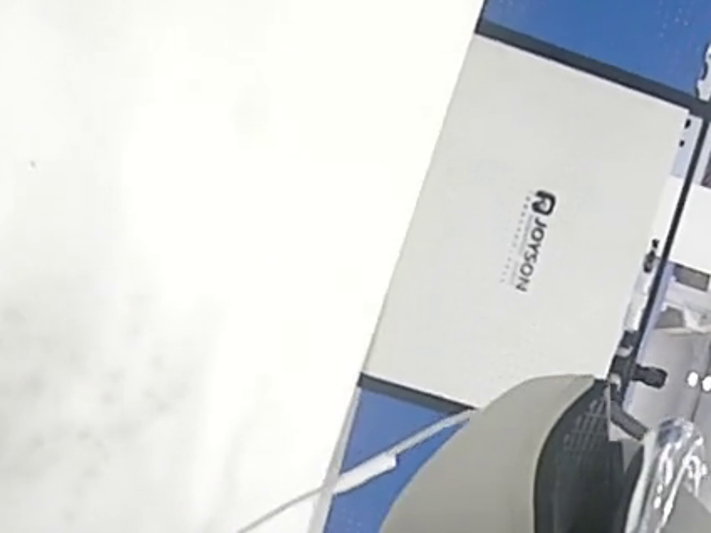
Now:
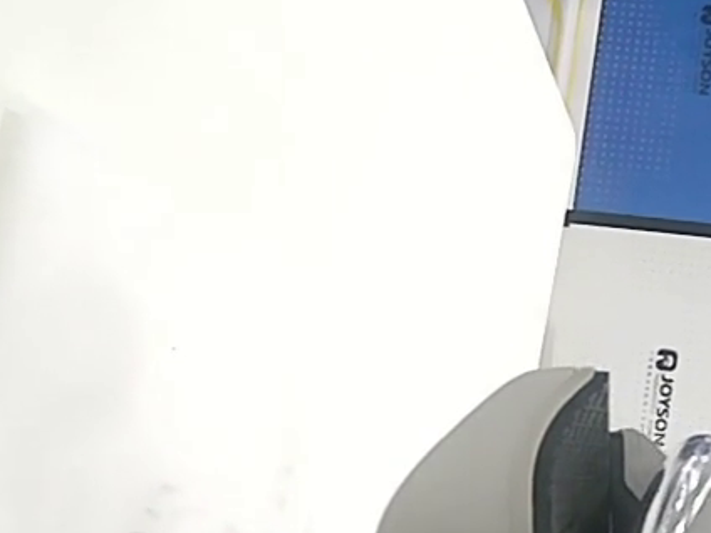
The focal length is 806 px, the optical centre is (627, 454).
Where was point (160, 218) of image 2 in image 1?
[34, 5]
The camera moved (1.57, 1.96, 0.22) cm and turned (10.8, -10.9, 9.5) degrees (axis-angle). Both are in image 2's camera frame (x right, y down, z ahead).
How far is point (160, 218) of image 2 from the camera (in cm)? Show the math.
Same point in image 1: (34, 5)
Lens distortion: too large to triangulate
Depth ≈ 23.2 cm
